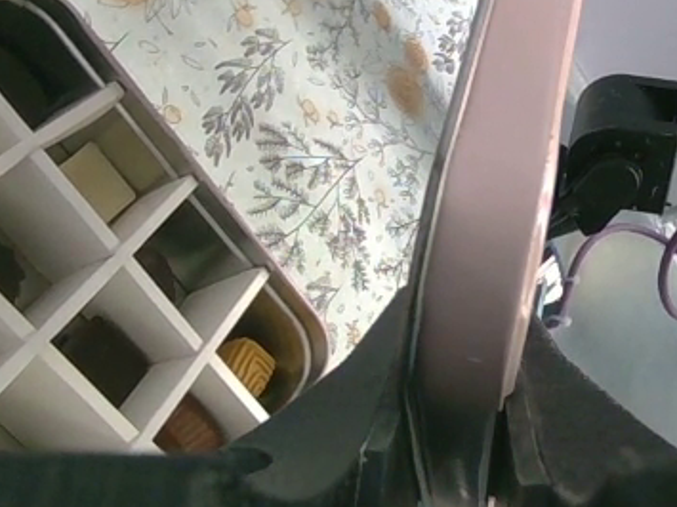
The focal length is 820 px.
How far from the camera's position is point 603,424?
0.265ft

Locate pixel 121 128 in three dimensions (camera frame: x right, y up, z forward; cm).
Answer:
(-7.8, 4.7, 31.6)

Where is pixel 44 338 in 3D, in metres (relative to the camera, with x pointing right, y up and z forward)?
(-0.084, -0.024, 0.260)

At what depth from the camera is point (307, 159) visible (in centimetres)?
45.6

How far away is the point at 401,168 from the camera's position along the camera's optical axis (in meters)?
0.521

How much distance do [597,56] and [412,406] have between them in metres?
0.798

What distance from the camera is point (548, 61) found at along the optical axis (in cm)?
9.2

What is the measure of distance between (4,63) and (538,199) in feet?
0.840

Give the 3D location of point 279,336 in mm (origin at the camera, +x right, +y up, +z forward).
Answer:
(-22, -34, 350)

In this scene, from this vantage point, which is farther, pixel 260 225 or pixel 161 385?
pixel 260 225

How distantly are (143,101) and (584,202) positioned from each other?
0.294 metres

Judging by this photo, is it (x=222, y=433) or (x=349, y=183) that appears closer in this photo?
(x=222, y=433)

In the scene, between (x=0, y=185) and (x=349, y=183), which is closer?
(x=0, y=185)

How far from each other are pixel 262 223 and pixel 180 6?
116 mm

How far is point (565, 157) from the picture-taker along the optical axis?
19.77 inches

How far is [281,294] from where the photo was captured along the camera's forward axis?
0.341 m

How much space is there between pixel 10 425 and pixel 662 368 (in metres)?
0.634

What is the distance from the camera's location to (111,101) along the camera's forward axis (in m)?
0.303

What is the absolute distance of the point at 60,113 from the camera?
0.959 feet

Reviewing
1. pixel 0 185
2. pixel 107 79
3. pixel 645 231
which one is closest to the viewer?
pixel 0 185

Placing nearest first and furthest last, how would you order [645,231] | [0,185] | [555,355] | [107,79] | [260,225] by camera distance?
[555,355], [0,185], [107,79], [260,225], [645,231]

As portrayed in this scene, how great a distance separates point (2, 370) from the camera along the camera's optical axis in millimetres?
248
